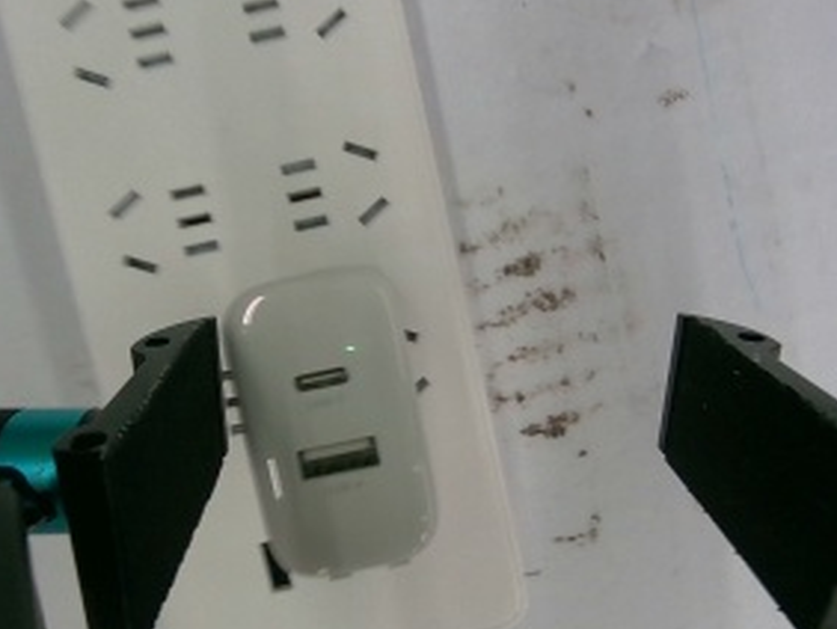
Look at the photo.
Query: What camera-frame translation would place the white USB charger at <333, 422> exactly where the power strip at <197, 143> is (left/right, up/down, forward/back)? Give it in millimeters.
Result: left: 30 mm; up: 61 mm; forward: 2 mm
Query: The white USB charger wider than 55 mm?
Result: no
